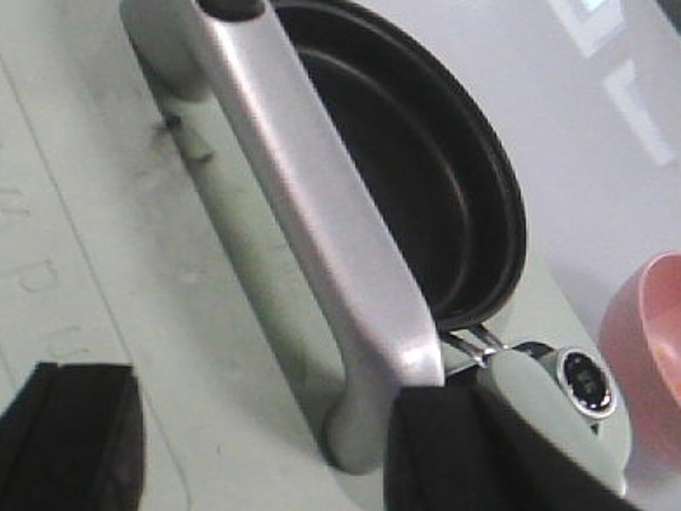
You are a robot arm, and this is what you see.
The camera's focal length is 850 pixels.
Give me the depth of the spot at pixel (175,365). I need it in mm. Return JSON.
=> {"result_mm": 202}
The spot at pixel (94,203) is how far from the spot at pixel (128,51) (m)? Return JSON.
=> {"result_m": 0.049}
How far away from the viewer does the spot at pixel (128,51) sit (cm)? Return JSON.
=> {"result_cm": 23.3}
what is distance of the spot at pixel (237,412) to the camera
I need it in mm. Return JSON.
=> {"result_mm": 204}
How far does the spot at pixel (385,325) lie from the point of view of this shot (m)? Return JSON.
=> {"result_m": 0.188}
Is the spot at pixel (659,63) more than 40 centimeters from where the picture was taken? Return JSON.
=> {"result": true}
